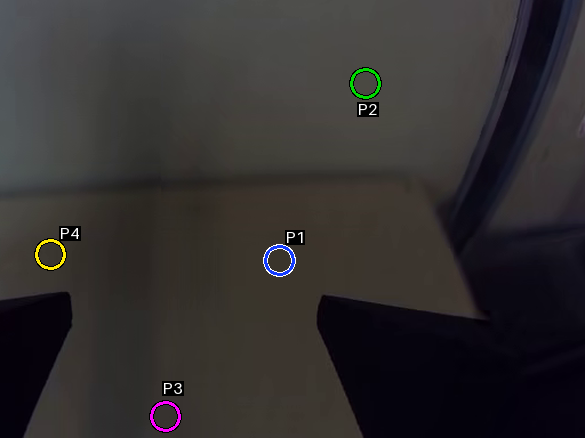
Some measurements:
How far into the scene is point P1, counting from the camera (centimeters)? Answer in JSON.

{"estimate_cm": 42.9}

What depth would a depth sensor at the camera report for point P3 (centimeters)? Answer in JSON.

{"estimate_cm": 30.1}

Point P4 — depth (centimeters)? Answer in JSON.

{"estimate_cm": 39.3}

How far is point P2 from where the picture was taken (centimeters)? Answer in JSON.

{"estimate_cm": 44.0}

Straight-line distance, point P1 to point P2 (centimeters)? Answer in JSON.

{"estimate_cm": 22.7}

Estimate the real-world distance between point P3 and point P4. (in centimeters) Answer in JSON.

{"estimate_cm": 23.7}

